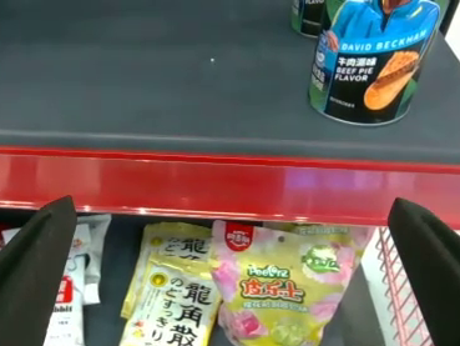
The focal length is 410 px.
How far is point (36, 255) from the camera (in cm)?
9.9
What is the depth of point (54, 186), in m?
0.259
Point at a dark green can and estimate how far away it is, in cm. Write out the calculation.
Pixel: (377, 56)
Opposite edges: (318, 46), (418, 68)
Span in pixels = sqrt((418 - 318)**2 + (68 - 46)**2) = 102 px
Actual span ~ 5.7 cm
Distance from the camera = focal length * actual span / span in pixels = 410 * 5.7 / 102 = 22.9 cm
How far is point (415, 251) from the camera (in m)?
0.115
